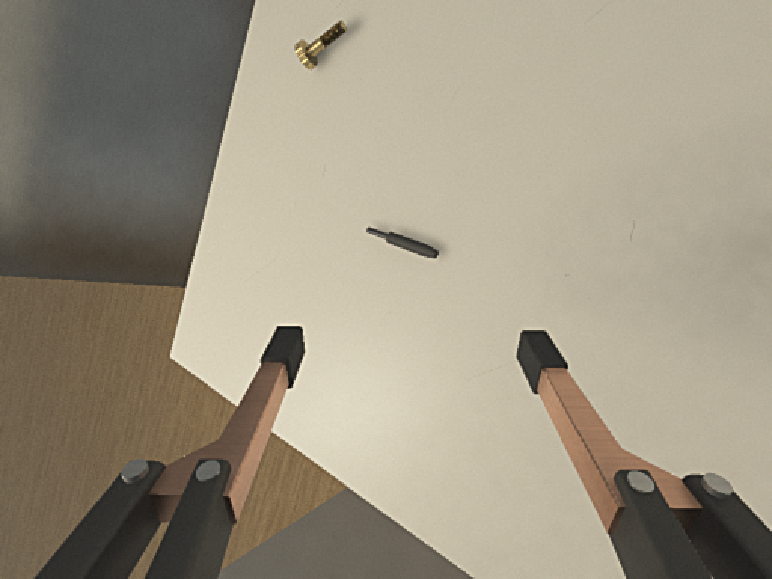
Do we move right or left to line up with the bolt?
left
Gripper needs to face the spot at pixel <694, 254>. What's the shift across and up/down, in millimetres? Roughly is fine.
right by 126 mm, up by 14 mm
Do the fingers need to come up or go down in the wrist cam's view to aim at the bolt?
up
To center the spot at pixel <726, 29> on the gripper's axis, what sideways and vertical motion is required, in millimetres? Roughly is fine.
right by 138 mm, up by 102 mm
